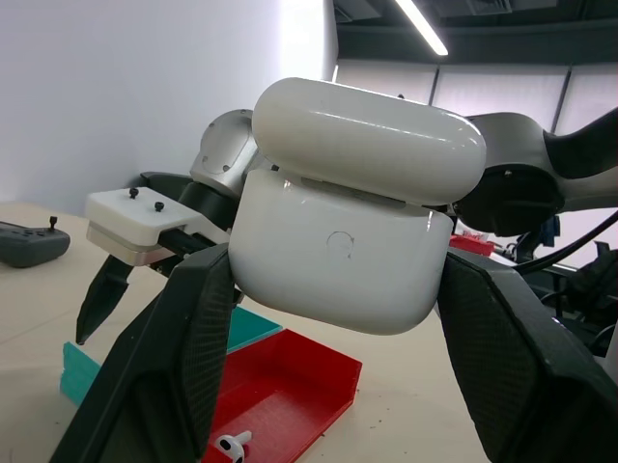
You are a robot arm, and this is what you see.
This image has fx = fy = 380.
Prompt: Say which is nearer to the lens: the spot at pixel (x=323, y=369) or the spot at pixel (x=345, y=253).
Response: spot at pixel (x=345, y=253)

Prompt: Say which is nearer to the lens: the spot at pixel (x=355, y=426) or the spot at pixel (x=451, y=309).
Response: spot at pixel (x=451, y=309)

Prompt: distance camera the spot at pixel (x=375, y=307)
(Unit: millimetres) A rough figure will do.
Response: 84

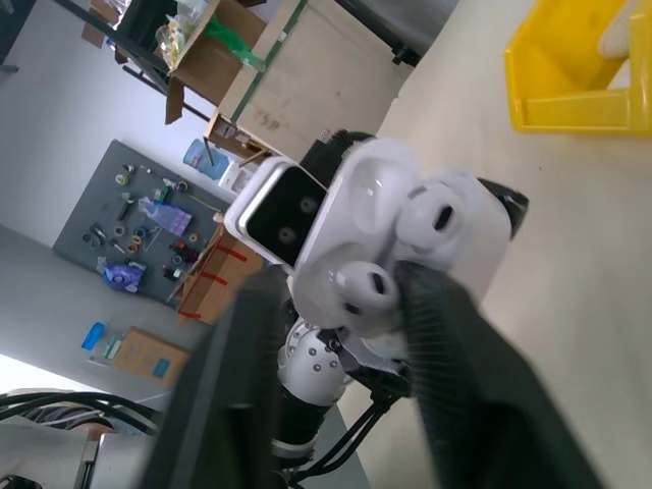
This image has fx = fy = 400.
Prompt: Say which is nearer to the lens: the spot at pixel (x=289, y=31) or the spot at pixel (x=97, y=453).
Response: spot at pixel (x=97, y=453)

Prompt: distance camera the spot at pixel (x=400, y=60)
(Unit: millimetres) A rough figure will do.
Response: 906

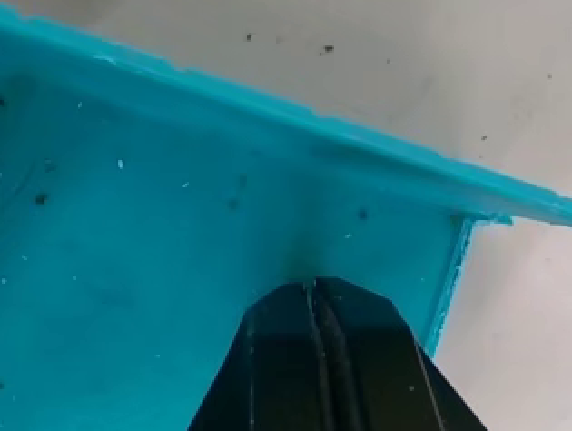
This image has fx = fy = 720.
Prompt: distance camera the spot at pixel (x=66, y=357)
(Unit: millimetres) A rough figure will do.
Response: 100

